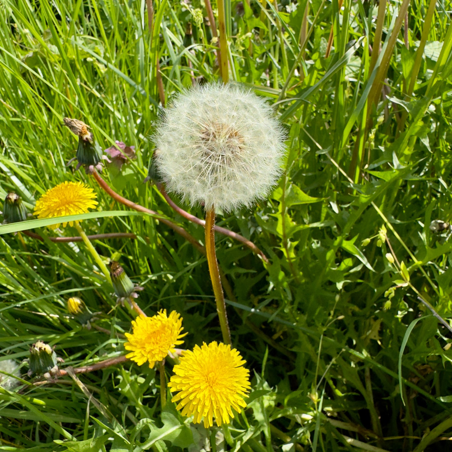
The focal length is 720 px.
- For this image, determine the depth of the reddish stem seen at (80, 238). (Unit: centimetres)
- Roughly 38.1 centimetres
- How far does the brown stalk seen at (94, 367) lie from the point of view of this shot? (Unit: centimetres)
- Roughly 33.7 centimetres
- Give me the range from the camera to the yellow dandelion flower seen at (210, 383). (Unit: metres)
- Roughly 0.310 metres
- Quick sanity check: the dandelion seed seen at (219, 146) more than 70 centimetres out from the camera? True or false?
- False
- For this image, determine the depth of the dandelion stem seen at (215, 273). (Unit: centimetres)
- Roughly 32.6 centimetres
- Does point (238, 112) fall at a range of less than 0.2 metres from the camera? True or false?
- False
